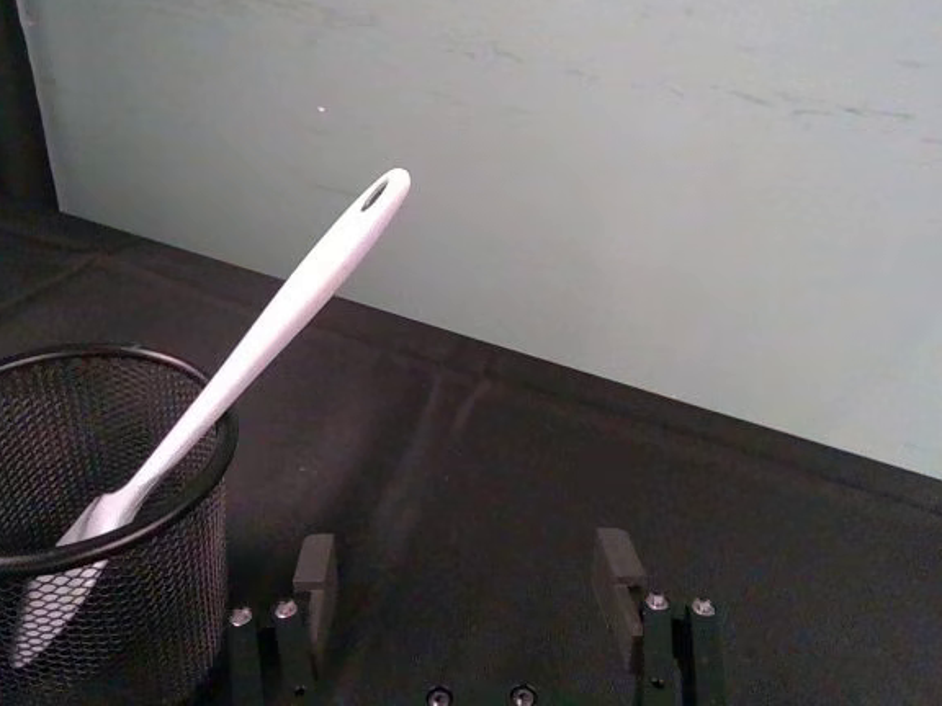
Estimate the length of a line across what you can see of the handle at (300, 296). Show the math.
Physical span ~ 12.4 cm
Edges: (141, 489), (404, 172)
Span in the image = sqrt((404 - 141)**2 + (489 - 172)**2) = 412 px
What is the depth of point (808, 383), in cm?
69.7
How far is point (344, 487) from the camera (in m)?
0.316
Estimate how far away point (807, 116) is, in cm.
57.5
